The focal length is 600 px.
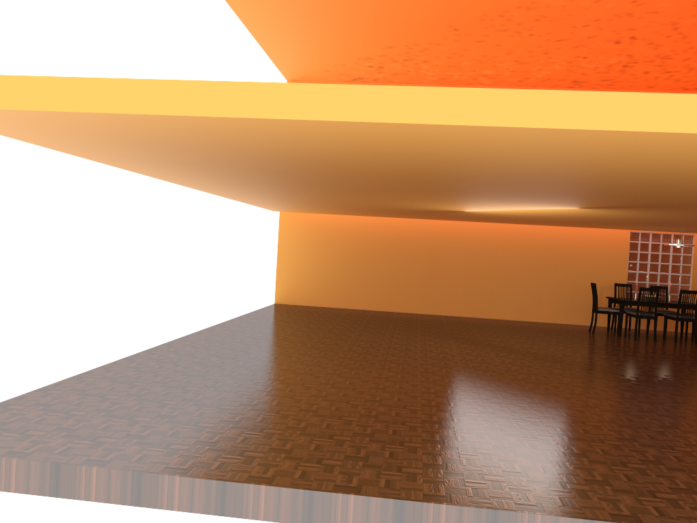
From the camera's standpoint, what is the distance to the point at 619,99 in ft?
8.61

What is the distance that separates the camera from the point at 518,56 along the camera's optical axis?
9.18 m

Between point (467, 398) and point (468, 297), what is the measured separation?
6326mm

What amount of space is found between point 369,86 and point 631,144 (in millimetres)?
1293

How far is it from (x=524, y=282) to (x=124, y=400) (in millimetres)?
8231

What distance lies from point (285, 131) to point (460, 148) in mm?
954

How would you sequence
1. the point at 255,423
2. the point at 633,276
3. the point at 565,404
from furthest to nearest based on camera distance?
the point at 633,276, the point at 565,404, the point at 255,423

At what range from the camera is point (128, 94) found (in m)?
2.88

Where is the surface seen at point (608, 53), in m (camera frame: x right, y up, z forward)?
(3.80, 3.04, 8.83)

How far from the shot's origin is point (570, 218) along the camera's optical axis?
324 inches

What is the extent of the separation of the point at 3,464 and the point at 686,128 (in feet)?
11.7

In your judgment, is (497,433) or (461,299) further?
(461,299)

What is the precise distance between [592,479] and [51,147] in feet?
13.2

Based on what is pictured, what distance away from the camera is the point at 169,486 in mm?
2890

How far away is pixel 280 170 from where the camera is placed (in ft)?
15.7

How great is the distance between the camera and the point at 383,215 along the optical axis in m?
10.2

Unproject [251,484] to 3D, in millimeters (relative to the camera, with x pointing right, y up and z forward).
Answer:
(-457, -1050, 2842)

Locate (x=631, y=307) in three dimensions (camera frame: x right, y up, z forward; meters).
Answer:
(5.01, -0.81, 10.66)

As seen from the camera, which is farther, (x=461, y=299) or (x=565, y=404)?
(x=461, y=299)

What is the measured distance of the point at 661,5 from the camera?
708cm

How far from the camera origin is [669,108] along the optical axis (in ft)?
8.53

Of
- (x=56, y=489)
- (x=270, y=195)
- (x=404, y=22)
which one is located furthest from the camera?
(x=404, y=22)

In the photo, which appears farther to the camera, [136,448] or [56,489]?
[136,448]
